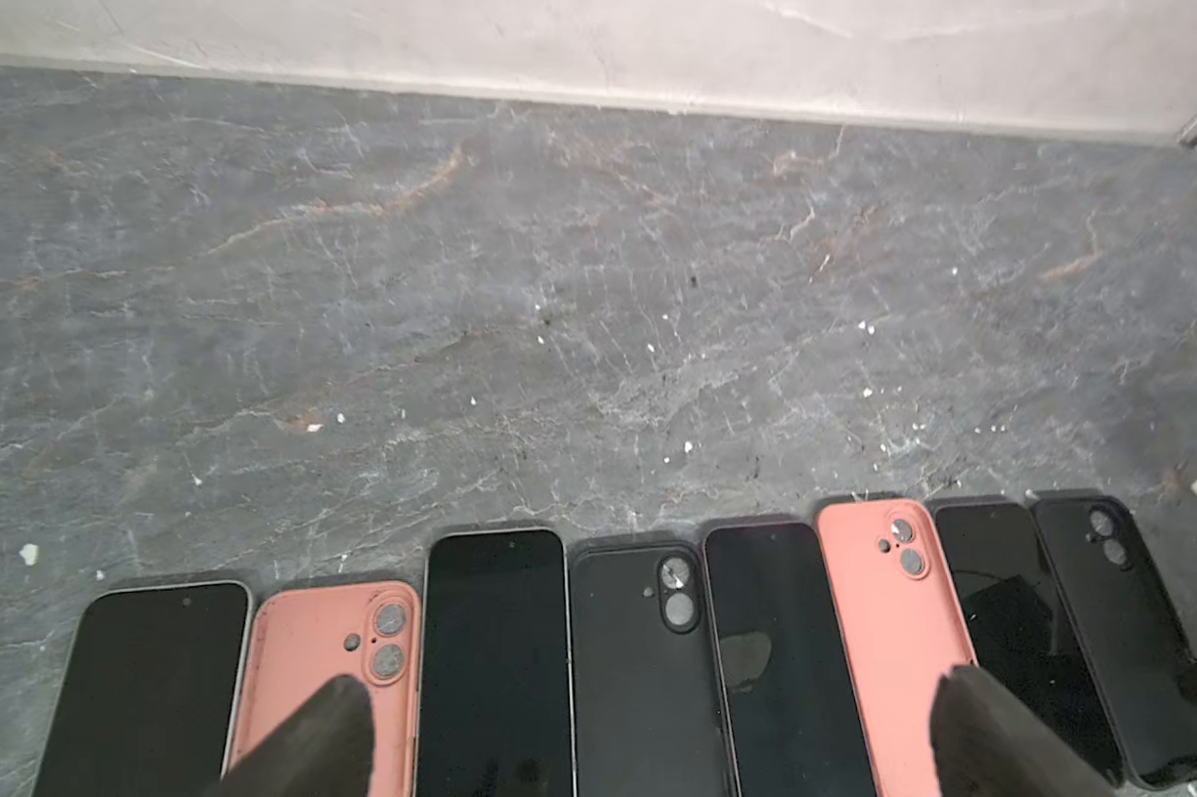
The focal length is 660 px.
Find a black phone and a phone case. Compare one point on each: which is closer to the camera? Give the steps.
Black phone: pixel (797, 738), depth ≈ 33.5 cm
Phone case: pixel (895, 597), depth ≈ 38.2 cm
Compare the depths: 33.5 < 38.2
Answer: black phone
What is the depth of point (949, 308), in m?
0.512
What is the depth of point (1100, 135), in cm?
69.7
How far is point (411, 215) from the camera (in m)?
0.458
